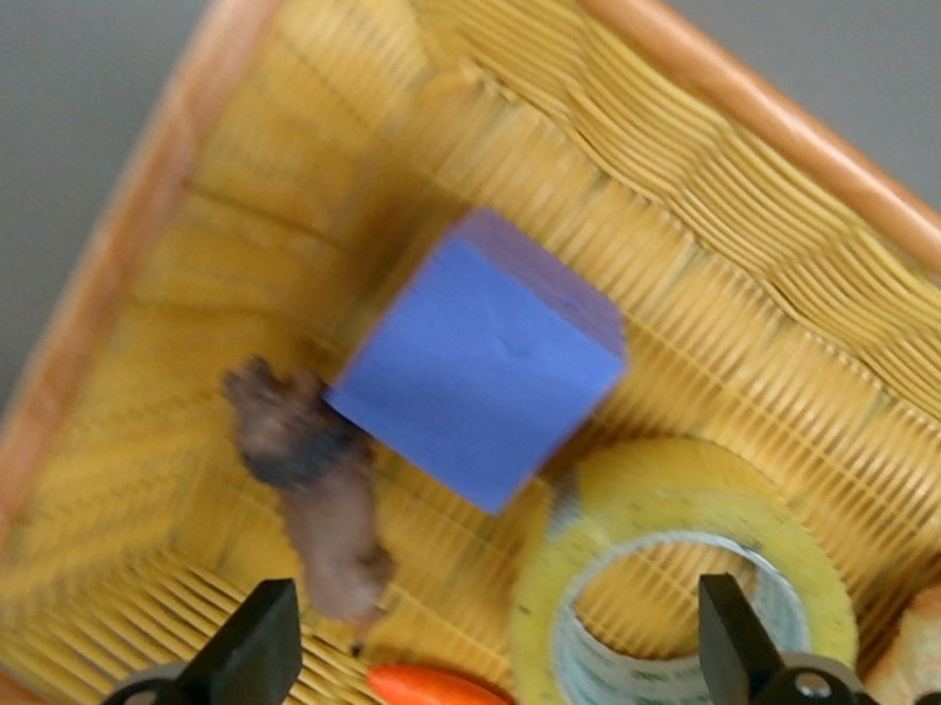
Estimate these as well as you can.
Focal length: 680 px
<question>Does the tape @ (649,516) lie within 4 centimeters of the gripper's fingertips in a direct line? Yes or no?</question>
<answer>no</answer>
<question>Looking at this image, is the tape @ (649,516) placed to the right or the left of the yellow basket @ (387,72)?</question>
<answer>right</answer>
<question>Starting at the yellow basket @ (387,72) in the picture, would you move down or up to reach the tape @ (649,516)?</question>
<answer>down</answer>
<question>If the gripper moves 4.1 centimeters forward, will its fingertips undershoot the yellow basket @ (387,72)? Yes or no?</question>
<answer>yes</answer>
